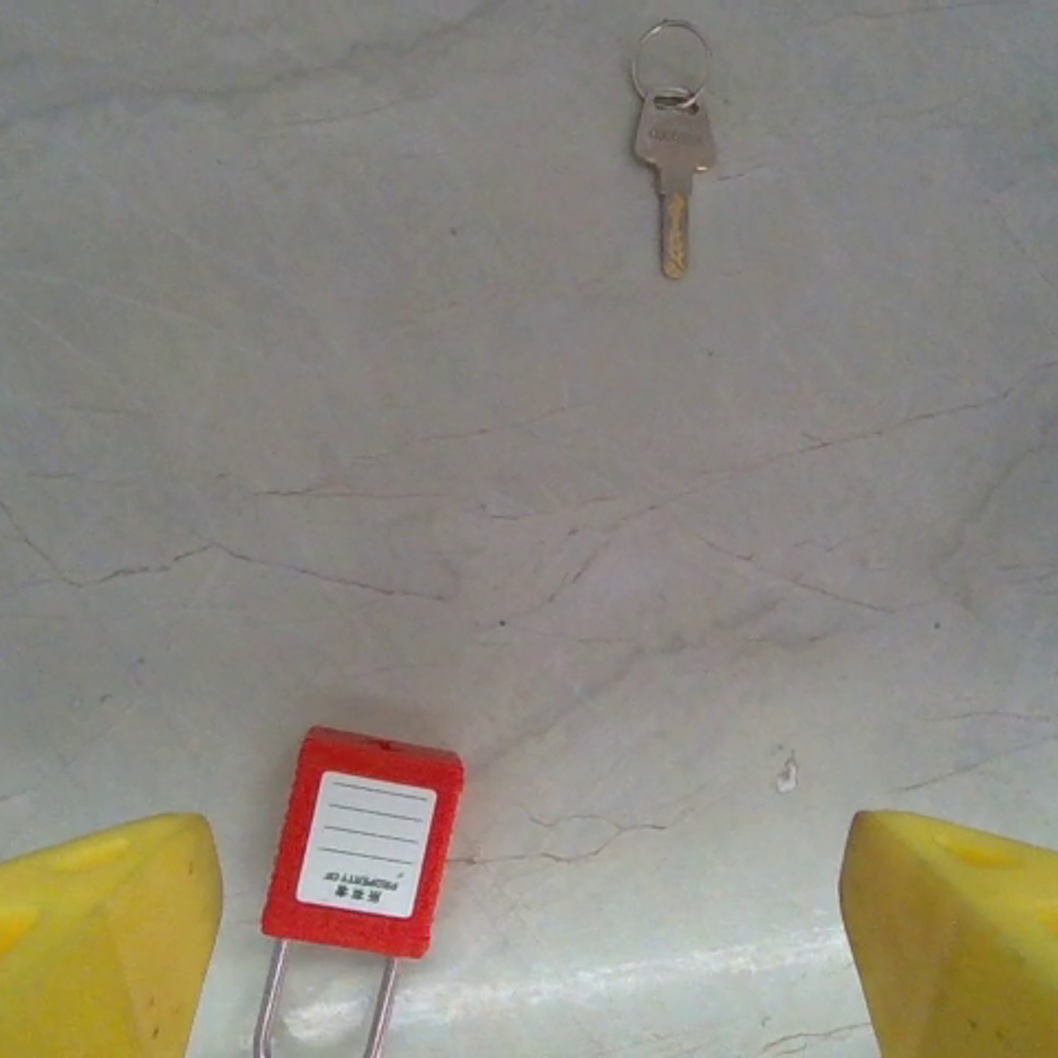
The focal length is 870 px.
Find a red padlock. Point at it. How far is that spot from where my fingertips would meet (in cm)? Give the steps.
Where the fingertips would meet: at (530, 859), depth ~ 9.3 cm
Red padlock: at (362, 843), depth ~ 19.7 cm
Forward = object depth - fingertip depth = 19.7 - 9.3 = 10.4 cm
Right of the fingertips ~ -3.8 cm
Down from the fingertips ~ 3.6 cm
Distance = sqrt(forward**2 + right**2 + down**2) = sqrt(10.4**2 + (-3.8)**2 + 3.6**2) = 11.6 cm
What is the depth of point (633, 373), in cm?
23.6
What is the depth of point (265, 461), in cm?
21.9
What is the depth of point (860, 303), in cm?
24.7
